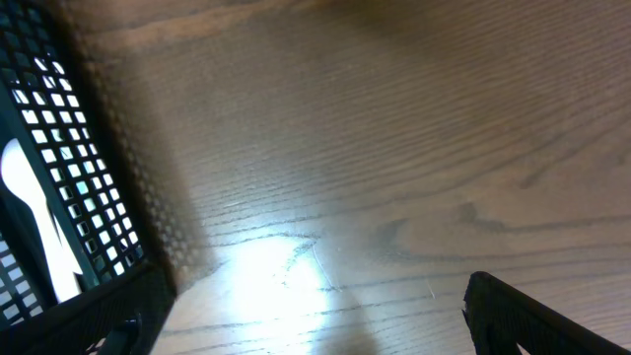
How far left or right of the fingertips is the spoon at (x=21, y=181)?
It's 23.7 centimetres left.
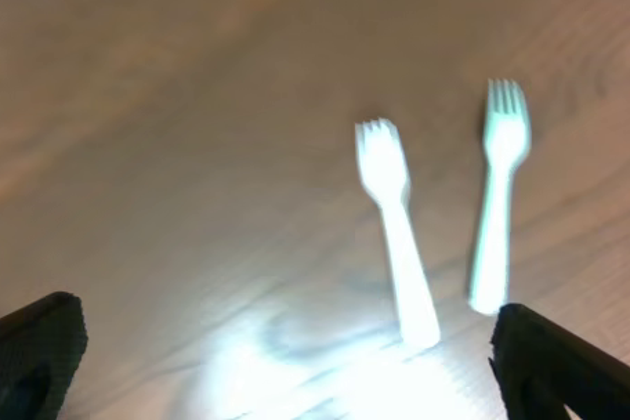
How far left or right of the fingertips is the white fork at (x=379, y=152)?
It's 6.2 centimetres right.
